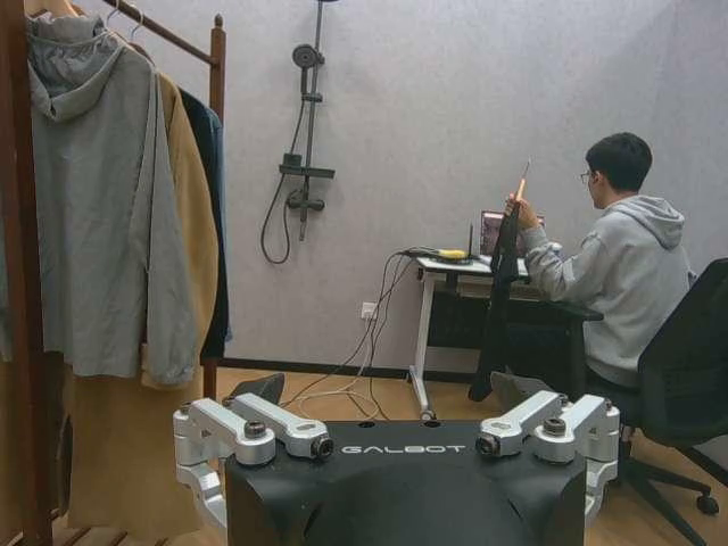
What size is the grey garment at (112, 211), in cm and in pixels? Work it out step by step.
True size ≈ 67.7 cm
Edges: (102, 24), (122, 376)
Size in pixels = √((122 − 102)² + (376 − 24)²) = 353 px
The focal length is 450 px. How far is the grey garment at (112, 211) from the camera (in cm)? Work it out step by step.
Depth = focal length × true size ÷ size in pixels = 450 × 67.7 ÷ 353 = 86.3 cm
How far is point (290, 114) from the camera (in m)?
2.286
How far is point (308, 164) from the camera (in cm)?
228.4
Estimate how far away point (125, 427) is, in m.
1.000
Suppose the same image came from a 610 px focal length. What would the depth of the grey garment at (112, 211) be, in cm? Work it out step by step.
Depth = focal length × true size ÷ size in pixels = 610 × 67.7 ÷ 353 = 117.0 cm
